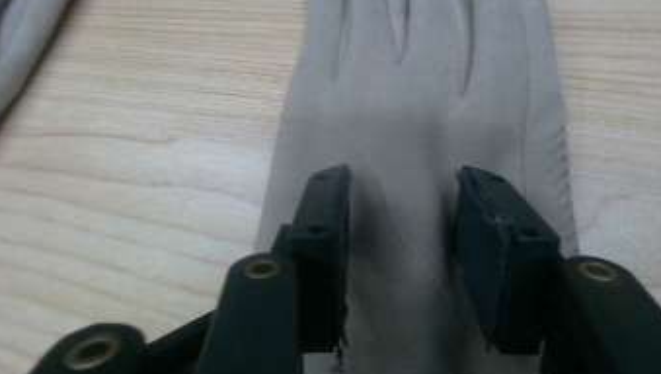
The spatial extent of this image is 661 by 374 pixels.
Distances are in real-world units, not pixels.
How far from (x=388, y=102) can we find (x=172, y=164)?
71 mm

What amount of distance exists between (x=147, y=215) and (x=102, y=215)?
0.01 m

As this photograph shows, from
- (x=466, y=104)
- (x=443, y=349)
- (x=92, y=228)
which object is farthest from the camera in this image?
(x=92, y=228)

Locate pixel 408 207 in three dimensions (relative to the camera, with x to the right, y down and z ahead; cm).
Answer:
(1.8, 0.5, 9.7)

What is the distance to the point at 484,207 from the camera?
7.9cm

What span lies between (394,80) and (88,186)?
0.331 ft

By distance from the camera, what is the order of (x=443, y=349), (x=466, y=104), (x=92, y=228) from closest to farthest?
1. (x=443, y=349)
2. (x=466, y=104)
3. (x=92, y=228)

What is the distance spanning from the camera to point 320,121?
11.9 centimetres

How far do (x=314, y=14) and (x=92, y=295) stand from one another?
115mm

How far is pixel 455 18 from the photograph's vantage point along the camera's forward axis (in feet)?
0.42

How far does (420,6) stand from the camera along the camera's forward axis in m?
0.13

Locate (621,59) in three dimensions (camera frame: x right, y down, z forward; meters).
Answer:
(0.096, -0.042, 0.132)

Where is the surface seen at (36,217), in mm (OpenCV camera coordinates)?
(-90, 9, 136)

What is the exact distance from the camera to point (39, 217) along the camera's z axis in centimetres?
13.6

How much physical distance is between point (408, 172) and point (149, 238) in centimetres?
7.9

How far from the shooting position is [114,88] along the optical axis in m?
0.16

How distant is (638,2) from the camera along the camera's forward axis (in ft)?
0.46

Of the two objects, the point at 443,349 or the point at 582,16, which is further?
the point at 582,16

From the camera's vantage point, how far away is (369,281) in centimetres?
9.3

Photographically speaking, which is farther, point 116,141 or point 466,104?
point 116,141

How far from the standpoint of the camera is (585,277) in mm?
63

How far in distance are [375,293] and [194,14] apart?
0.438ft

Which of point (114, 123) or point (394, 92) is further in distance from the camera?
point (114, 123)
